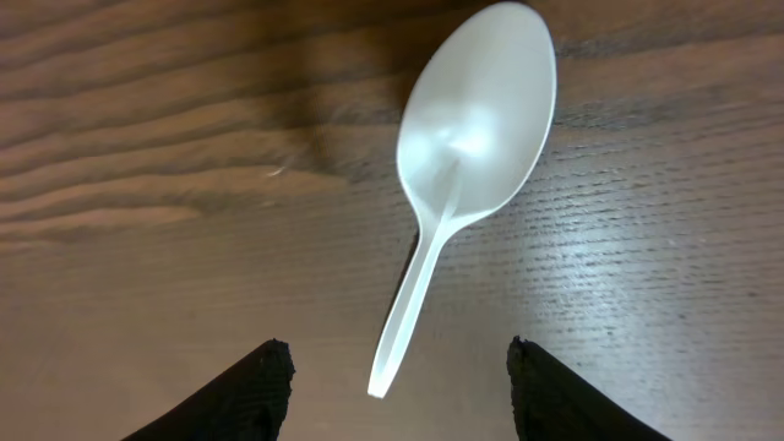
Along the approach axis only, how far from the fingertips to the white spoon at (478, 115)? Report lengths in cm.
Around 3.0 centimeters forward.
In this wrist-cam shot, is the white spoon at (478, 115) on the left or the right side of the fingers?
Pretty sure it's right.
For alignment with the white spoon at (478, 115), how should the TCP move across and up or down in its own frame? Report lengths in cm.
The gripper should go 2.2 centimeters right and 5.2 centimeters up.
